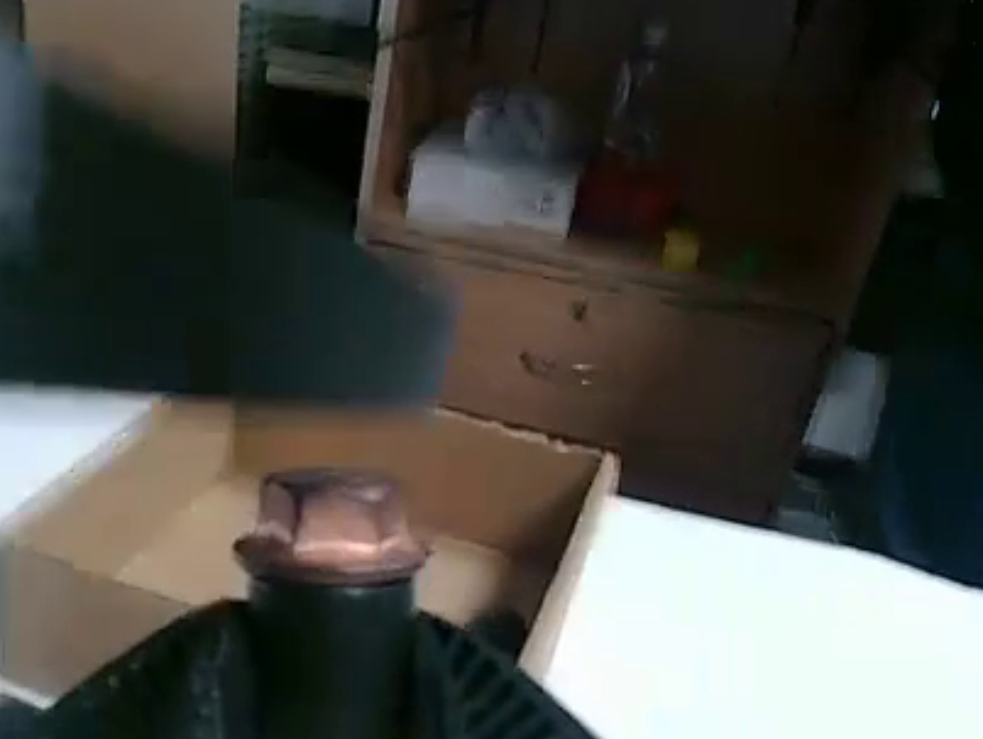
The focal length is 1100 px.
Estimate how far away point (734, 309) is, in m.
1.133
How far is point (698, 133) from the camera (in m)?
1.331
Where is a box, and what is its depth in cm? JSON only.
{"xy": [121, 546], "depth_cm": 37.5}
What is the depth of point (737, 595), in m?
0.422
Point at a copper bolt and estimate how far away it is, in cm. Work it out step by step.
Position in the image: (333, 527)
Endpoints: (255, 527), (409, 527)
Apparent size = 409 - 255 = 154 px
True size: about 1.8 cm
Depth = focal length * true size / apparent size = 1100 * 1.8 / 154 = 12.9 cm
